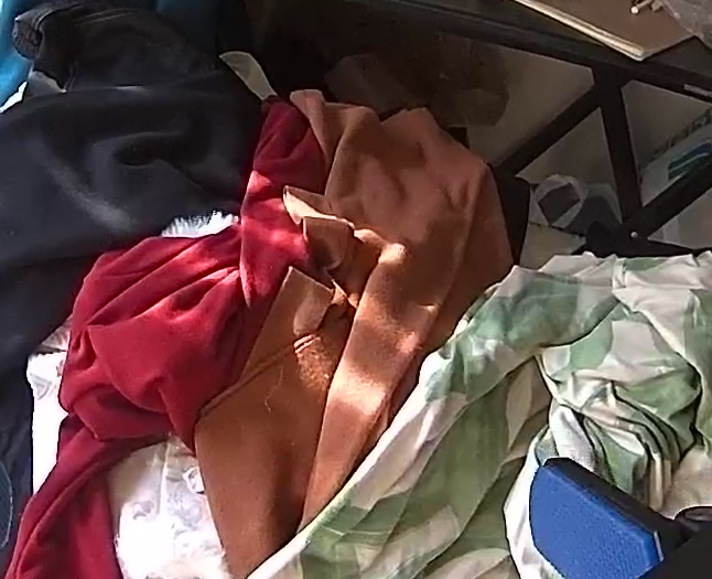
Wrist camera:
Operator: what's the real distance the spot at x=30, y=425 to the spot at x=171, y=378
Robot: Close to 17.0 centimetres.
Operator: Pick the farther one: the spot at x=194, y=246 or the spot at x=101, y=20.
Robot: The spot at x=101, y=20, by depth.
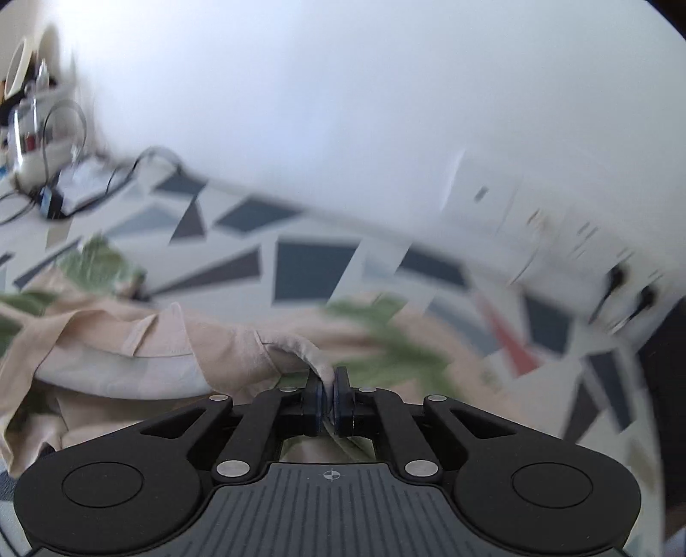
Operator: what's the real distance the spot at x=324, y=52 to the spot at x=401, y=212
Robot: Close to 26.7 centimetres.
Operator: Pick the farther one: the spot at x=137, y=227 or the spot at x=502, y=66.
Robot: The spot at x=137, y=227, by depth.
